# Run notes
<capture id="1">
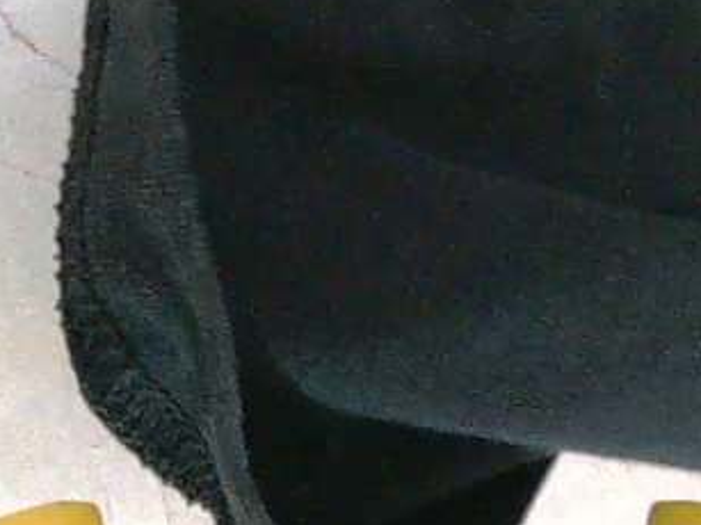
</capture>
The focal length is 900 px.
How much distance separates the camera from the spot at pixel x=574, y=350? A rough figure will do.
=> Its depth is about 13 cm.
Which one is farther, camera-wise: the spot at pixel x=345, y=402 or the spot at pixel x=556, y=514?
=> The more distant is the spot at pixel x=556, y=514.
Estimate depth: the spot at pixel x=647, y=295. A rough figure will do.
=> 14 cm from the camera.
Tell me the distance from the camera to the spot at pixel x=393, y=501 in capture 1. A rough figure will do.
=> It's roughly 13 cm from the lens.
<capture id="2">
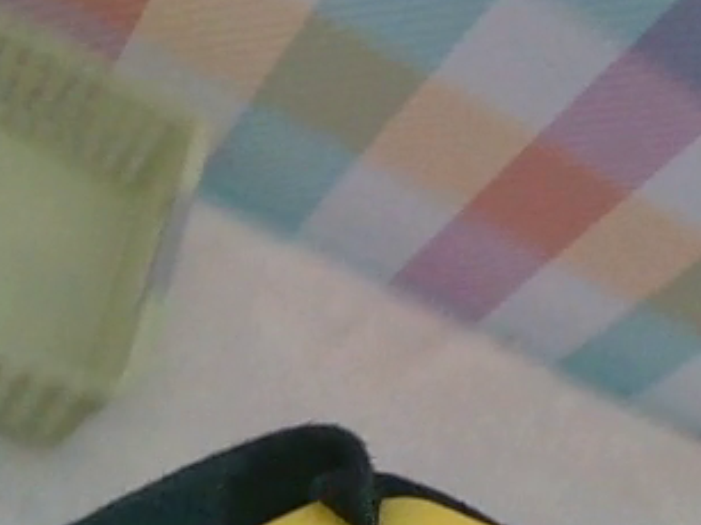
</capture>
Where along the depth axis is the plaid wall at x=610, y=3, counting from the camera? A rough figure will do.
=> The depth is 52 cm.
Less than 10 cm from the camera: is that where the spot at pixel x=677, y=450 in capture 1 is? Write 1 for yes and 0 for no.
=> 0
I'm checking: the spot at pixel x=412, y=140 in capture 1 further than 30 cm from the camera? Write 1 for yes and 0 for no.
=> 0
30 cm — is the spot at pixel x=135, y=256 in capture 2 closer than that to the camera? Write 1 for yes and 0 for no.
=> 0
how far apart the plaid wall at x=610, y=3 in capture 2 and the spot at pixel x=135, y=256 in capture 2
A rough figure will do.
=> About 32 cm.
